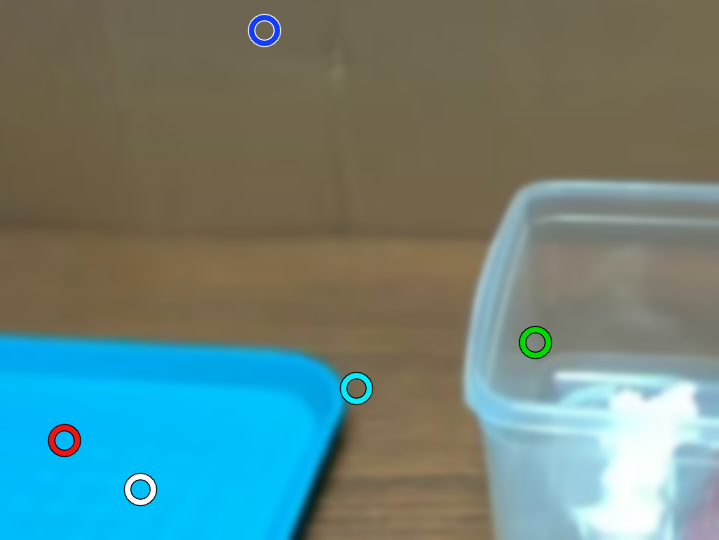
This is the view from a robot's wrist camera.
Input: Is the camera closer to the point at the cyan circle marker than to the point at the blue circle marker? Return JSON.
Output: {"answer": true}
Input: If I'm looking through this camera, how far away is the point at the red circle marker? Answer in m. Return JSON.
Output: {"answer_m": 0.458}
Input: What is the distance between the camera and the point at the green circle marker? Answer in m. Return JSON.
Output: {"answer_m": 0.431}
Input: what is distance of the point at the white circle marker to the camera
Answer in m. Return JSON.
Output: {"answer_m": 0.418}
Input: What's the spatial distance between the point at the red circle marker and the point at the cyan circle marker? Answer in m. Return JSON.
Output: {"answer_m": 0.139}
